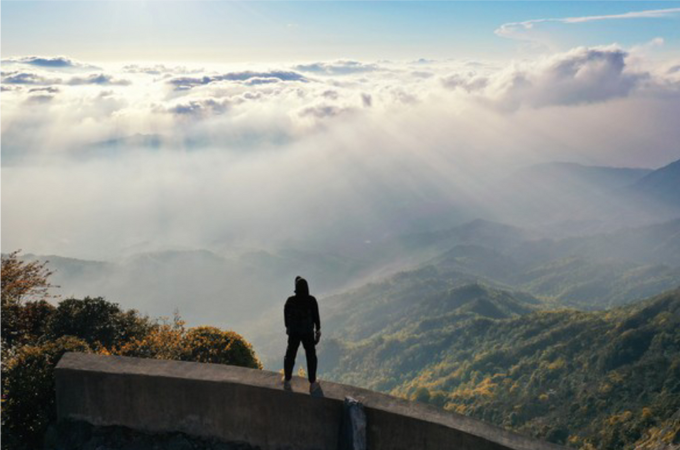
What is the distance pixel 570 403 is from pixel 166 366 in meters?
81.7

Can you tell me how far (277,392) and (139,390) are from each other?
2603mm

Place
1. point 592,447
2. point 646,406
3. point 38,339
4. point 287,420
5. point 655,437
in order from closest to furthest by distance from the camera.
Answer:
point 287,420 → point 38,339 → point 655,437 → point 592,447 → point 646,406

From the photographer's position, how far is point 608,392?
75.4m

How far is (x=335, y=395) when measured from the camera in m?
9.57

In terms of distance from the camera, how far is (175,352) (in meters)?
15.4

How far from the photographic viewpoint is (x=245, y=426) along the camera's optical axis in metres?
9.62

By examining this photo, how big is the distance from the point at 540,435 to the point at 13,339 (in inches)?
2558

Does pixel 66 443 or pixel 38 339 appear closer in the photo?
pixel 66 443

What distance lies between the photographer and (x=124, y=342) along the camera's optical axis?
1769 cm

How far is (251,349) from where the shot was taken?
17.3 m

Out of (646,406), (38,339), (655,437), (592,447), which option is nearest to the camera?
(38,339)

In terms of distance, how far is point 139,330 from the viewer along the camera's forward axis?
18.7 meters

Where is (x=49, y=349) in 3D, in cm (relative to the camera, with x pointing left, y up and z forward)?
(638, -275, 1182)

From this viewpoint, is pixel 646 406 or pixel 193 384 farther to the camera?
pixel 646 406

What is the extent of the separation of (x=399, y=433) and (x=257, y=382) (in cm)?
268

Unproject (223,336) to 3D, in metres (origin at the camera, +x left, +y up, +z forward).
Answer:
(3.54, -3.39, 16.30)

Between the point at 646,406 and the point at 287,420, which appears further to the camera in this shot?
the point at 646,406

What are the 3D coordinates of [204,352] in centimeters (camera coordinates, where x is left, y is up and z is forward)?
(399, -375, 1583)

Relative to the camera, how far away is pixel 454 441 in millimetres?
9180

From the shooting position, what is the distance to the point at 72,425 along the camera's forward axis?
10133 millimetres

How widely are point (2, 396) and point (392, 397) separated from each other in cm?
806

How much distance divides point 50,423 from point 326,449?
5477 millimetres
